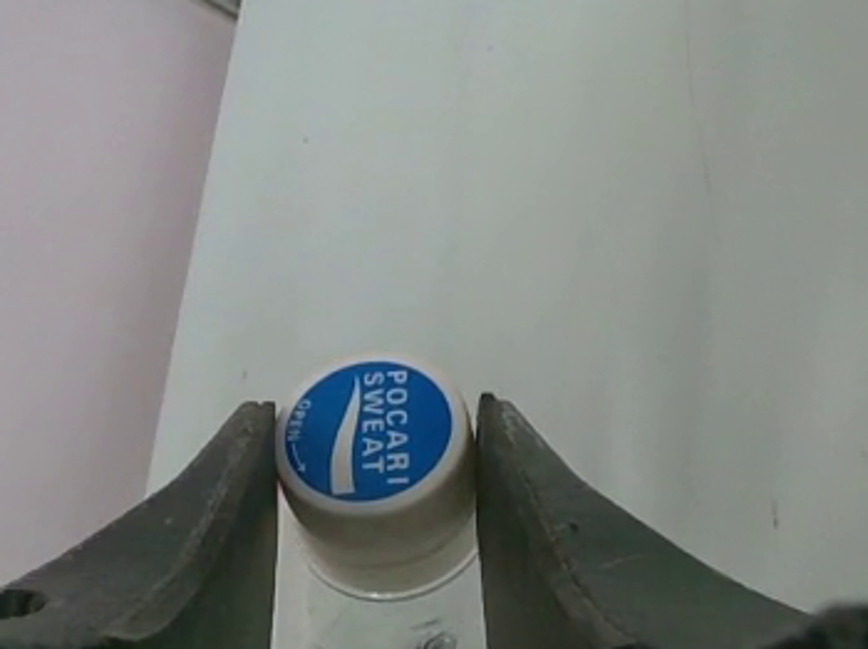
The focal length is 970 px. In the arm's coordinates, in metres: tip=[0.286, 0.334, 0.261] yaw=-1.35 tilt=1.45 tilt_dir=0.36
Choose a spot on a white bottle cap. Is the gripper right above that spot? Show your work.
White bottle cap: pixel (373, 434)
Going straight down, the gripper lands at: (380, 427)
Offset right in the picture ≈ 0.011 m
Offset up in the picture ≈ -0.008 m
Picture right, in the arm's axes = (cos(yaw), sin(yaw)) = (cos(-1.35), sin(-1.35)) = (0.219, -0.976)
Picture up, in the arm's axes = (-sin(yaw), cos(yaw)) = (0.976, 0.219)
Move = offset right × picture right + offset up × picture up = 0.011 × (0.219, -0.976) + (-0.008) × (0.976, 0.219) = (-0.005, -0.012) m
Goal = tip + move = (0.286, 0.334) + (-0.005, -0.012) = (0.281, 0.322) m
Length of the move = √((-0.005)² + (-0.012)²) = 0.013 m
Lined up (within 0.02 m)? 0.013 < 0.02, so yes
